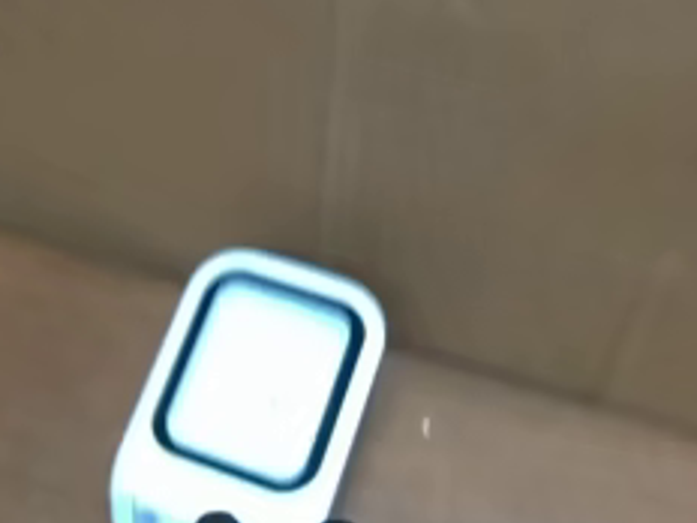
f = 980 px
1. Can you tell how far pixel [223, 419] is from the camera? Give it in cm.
Roughly 40.7 cm.
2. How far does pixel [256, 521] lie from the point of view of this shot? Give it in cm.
Pixel [256, 521] sits about 38.8 cm away.
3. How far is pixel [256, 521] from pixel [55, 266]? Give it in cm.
Just about 22.3 cm.
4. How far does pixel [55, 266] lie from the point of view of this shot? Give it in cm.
Estimated at 54.1 cm.
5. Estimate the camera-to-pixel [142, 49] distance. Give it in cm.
I'd say 39.9 cm.
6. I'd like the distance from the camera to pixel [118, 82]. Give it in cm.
Somewhere near 42.0 cm.
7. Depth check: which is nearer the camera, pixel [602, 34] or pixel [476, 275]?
Pixel [602, 34], I think.
